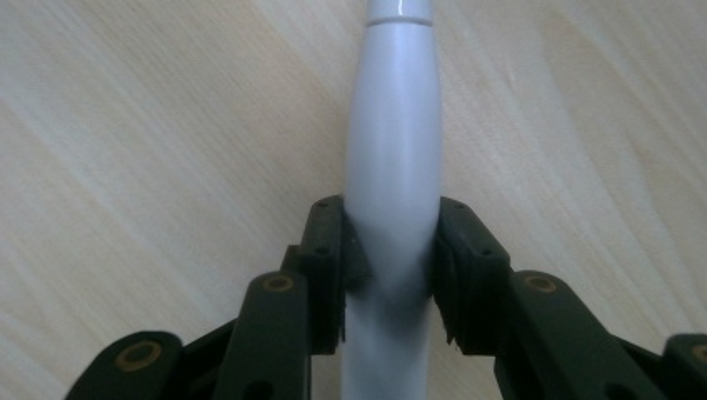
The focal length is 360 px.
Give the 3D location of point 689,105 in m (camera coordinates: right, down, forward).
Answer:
(0.109, -0.030, 0.116)

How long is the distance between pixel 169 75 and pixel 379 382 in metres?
0.111

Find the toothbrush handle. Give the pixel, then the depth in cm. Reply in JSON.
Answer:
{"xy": [392, 192], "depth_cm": 8.0}

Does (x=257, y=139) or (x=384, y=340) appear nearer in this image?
(x=384, y=340)

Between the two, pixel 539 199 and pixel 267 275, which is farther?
pixel 539 199

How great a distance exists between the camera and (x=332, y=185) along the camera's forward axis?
4.82 inches

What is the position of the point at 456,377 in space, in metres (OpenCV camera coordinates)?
(0.038, 0.066, 0.133)

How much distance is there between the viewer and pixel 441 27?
11.4cm

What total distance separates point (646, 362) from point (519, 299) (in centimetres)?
2.3

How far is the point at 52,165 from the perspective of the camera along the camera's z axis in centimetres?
12.2

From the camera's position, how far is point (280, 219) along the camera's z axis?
0.408 ft

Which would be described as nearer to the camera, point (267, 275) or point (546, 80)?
point (267, 275)

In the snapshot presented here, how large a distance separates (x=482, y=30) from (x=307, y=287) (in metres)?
0.097

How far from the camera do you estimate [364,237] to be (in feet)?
0.272

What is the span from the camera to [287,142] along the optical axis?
0.120 metres

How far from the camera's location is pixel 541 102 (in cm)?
11.7

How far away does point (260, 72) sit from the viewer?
4.59 inches

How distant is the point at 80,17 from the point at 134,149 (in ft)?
0.143
